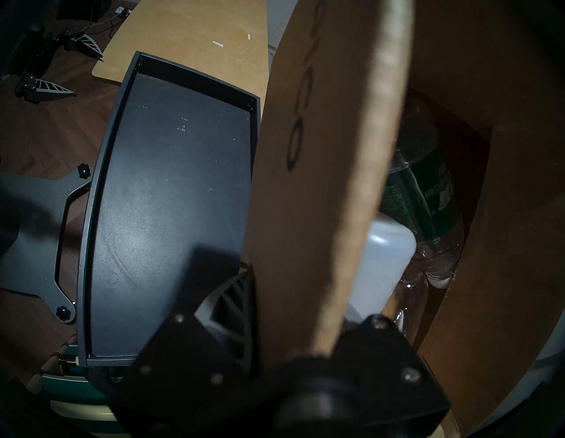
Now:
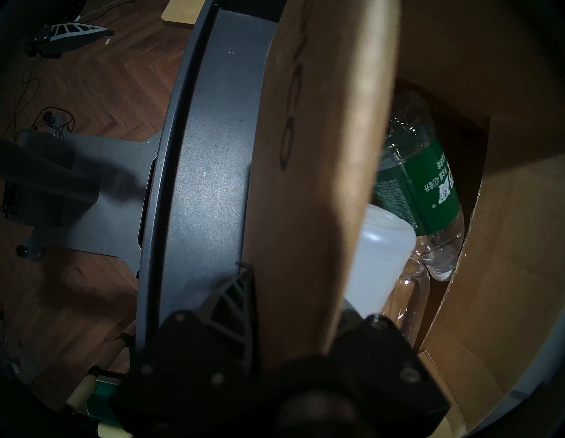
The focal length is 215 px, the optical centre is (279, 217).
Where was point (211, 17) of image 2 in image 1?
[132, 80]
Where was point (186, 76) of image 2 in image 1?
[114, 123]
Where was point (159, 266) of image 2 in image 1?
[91, 259]
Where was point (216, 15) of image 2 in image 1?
[135, 77]
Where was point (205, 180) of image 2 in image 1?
[125, 196]
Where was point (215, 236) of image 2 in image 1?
[133, 237]
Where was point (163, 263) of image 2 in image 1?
[93, 258]
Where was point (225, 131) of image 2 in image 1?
[140, 162]
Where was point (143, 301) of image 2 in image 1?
[81, 280]
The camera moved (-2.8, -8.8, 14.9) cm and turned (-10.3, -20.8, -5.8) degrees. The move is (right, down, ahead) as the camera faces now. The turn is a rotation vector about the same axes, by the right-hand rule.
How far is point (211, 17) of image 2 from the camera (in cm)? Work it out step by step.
In image 1: (132, 80)
Lens distortion: too large to triangulate
Depth by eye ≈ 30.5 cm
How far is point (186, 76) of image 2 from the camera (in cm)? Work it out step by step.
In image 1: (114, 123)
Lens distortion: too large to triangulate
Depth by eye ≈ 27.3 cm
